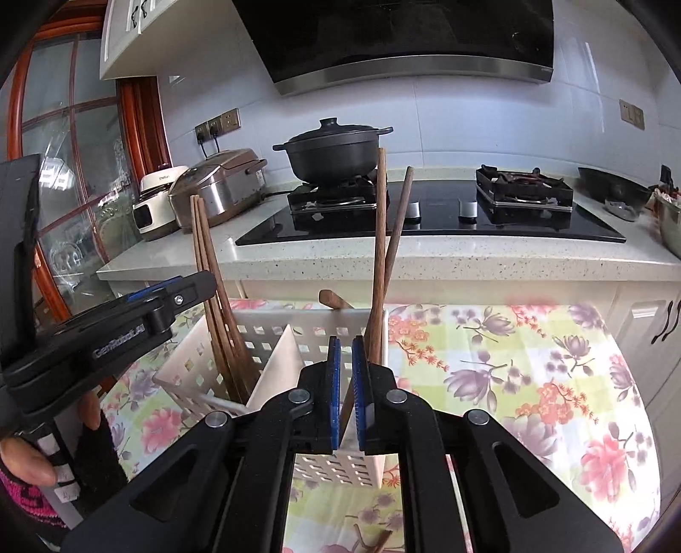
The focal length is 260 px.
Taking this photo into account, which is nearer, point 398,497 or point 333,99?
point 398,497

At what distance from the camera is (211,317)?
7.58 inches

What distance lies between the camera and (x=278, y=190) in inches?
38.25

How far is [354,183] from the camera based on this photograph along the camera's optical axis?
1.848ft

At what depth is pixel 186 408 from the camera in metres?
0.148

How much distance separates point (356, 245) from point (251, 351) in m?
0.244

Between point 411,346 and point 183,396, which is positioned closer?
point 183,396

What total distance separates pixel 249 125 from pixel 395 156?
0.590 m

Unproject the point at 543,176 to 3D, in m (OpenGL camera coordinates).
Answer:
(0.547, 0.285, -0.514)

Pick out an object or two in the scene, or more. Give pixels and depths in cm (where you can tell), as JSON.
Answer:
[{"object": "white perforated utensil holder", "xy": [273, 336]}, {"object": "flowered tablecloth", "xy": [532, 383], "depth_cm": 23.1}, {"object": "small white appliance", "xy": [155, 204], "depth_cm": 75.0}, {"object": "brown-and-steel rice cooker", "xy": [217, 192], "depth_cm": 67.4}]

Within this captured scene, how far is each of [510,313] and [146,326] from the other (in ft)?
1.386

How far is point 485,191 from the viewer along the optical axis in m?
0.527

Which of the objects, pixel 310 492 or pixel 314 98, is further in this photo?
pixel 314 98

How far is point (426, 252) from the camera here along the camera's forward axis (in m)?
0.344

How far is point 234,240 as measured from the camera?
0.546 m

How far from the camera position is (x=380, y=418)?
74 mm

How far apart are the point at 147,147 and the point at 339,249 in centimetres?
130.4

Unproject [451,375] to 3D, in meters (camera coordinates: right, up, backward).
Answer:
(0.128, -0.111, -0.276)
